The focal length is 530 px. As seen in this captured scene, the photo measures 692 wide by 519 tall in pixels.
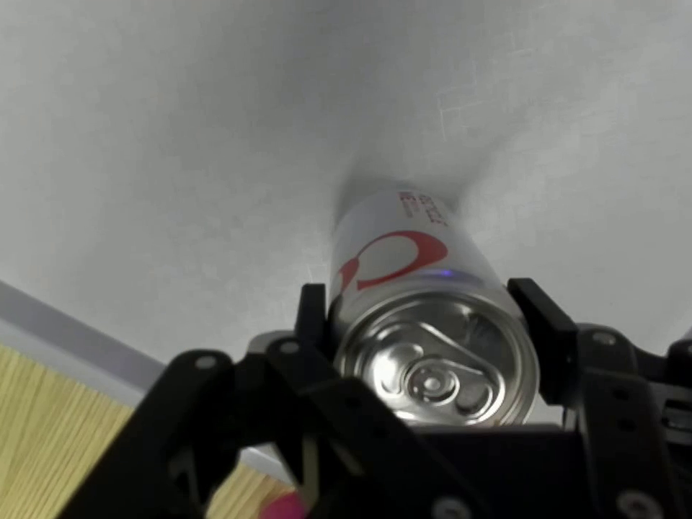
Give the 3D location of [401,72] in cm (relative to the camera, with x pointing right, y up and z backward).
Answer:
(2.3, 7.8, -22.1)

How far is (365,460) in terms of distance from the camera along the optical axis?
78mm

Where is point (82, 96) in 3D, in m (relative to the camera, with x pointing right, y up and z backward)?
(-0.113, 0.070, -0.219)

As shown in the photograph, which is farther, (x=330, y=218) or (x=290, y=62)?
(x=330, y=218)

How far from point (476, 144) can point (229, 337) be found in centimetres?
14.8

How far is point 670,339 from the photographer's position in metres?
0.269

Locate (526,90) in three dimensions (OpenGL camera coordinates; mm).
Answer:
(76, 71, -225)

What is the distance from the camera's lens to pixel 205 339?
0.261 meters

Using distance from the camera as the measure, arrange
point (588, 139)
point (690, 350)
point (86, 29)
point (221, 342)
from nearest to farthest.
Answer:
point (690, 350)
point (86, 29)
point (588, 139)
point (221, 342)

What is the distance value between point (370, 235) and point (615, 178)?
13.0 centimetres

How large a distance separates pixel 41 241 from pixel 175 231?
0.064 m

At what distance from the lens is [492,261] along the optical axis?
0.251m

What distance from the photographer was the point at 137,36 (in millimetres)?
211

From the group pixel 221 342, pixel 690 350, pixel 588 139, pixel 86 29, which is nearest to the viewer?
pixel 690 350

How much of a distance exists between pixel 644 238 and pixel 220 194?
0.195 metres

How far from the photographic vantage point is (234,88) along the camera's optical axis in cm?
22.0

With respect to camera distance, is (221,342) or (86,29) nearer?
(86,29)

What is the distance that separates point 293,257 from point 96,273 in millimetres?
94

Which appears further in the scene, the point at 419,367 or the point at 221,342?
the point at 221,342

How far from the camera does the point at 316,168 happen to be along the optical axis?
0.233 metres

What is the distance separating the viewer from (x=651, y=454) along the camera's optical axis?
81mm

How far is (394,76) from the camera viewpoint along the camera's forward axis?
0.725 feet

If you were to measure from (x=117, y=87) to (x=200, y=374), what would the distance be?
160 millimetres
